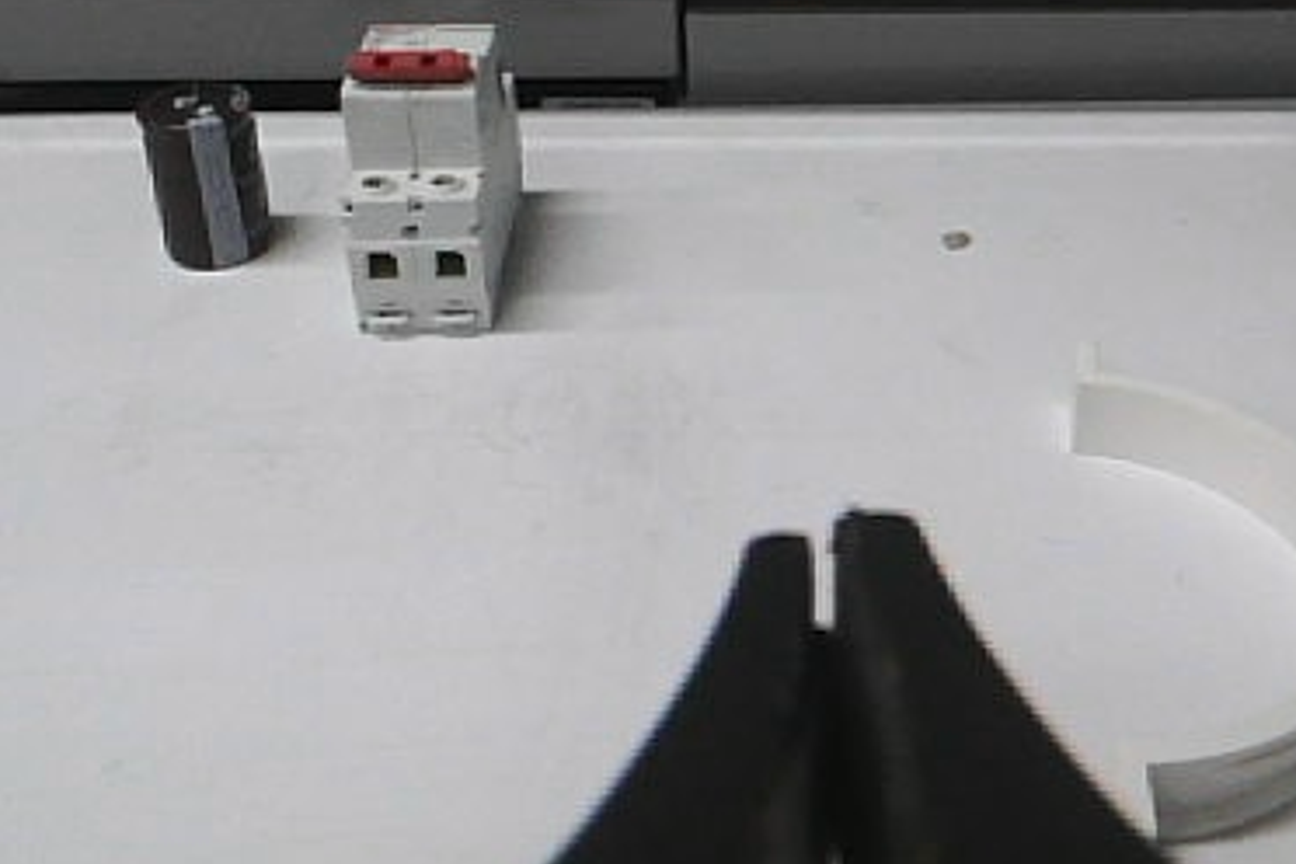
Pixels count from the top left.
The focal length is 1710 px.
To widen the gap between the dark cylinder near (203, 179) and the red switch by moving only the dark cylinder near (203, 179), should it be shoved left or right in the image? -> left
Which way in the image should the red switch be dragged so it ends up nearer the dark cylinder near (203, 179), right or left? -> left
